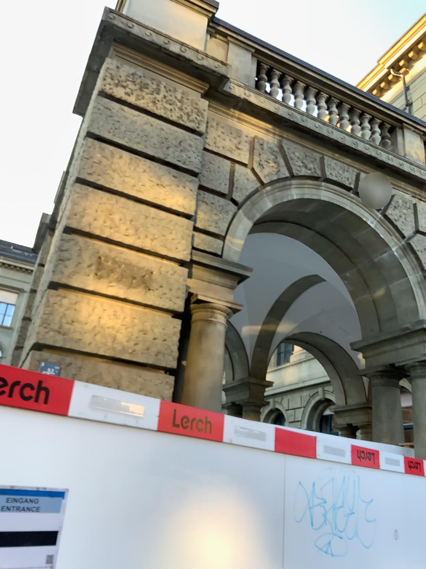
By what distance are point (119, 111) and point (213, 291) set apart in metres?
1.99

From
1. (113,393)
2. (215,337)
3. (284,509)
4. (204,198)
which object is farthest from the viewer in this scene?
(204,198)

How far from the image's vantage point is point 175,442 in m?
2.42

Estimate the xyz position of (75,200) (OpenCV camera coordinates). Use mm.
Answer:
(-1204, -691, 4191)

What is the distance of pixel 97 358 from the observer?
3.74 m

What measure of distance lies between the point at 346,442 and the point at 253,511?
1.14 m

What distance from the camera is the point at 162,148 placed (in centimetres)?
477

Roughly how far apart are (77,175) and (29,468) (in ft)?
9.87

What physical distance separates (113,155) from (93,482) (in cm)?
321

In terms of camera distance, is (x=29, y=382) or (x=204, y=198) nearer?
(x=29, y=382)

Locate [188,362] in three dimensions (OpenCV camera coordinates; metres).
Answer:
(-0.22, 0.77, 4.37)

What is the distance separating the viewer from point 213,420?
105 inches

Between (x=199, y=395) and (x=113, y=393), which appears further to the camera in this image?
(x=199, y=395)

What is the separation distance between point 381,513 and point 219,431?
6.84ft

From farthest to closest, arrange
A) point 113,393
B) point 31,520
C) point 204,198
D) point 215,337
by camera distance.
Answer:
point 204,198, point 215,337, point 113,393, point 31,520

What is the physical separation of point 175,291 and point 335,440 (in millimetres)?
1826

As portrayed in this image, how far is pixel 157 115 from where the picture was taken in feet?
16.0

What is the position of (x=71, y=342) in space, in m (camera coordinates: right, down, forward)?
(-1.10, 0.49, 3.70)

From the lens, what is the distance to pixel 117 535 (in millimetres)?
2055

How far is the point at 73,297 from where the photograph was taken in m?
3.88

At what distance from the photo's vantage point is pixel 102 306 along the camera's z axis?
13.0 ft

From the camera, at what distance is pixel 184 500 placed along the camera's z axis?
7.79ft

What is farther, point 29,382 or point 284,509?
point 284,509
